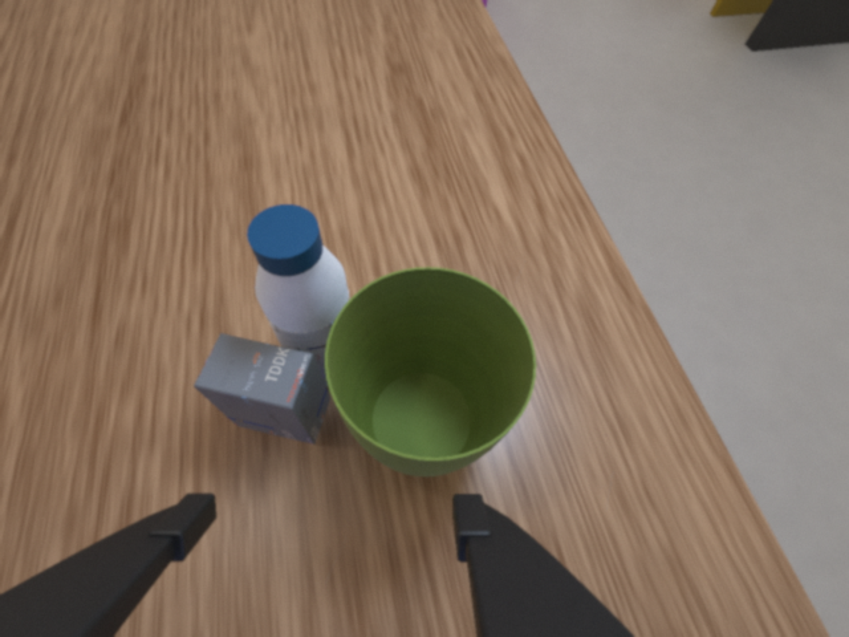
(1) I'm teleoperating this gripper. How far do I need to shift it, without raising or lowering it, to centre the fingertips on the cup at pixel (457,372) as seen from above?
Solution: ~7.5 centimetres
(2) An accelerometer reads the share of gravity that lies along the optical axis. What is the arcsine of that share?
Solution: ~60°
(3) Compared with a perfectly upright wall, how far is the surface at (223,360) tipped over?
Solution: ~90°
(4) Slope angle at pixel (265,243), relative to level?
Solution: ~0°
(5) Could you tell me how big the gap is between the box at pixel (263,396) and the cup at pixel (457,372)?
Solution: ~1.5 centimetres
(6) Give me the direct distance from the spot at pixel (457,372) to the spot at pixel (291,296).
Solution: ~12.3 centimetres
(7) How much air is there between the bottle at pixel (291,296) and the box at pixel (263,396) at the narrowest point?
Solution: ~0.6 centimetres
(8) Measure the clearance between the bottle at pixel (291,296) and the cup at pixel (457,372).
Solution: ~1.0 centimetres
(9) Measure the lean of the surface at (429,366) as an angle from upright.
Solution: ~18°
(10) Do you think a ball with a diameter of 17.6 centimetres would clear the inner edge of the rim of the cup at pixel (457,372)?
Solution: nope
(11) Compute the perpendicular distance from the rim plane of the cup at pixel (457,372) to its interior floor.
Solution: ~9.7 centimetres
